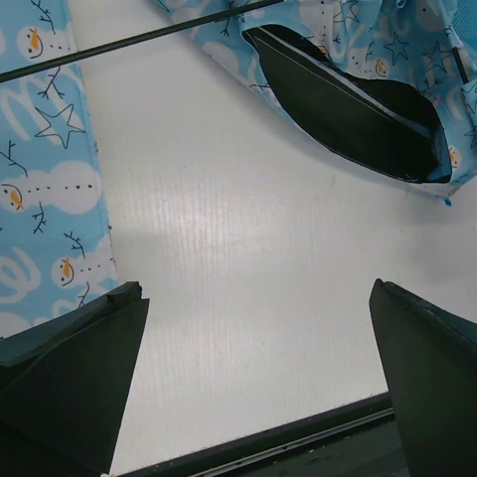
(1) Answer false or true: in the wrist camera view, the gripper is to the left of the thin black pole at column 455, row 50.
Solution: true
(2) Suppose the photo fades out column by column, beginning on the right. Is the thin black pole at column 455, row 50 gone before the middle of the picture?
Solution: yes
